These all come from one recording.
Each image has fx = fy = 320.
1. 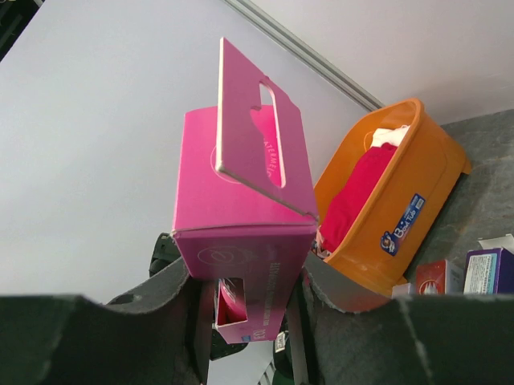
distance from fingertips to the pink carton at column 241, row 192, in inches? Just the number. 3.1
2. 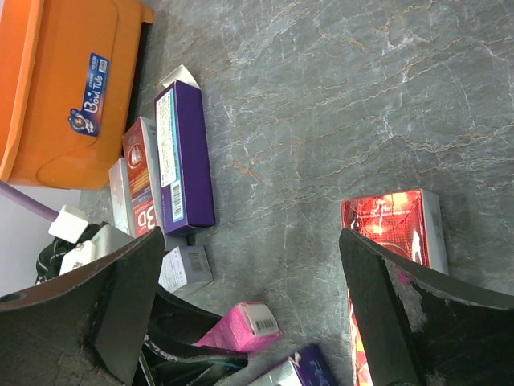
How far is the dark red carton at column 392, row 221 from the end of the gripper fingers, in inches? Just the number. 3.9
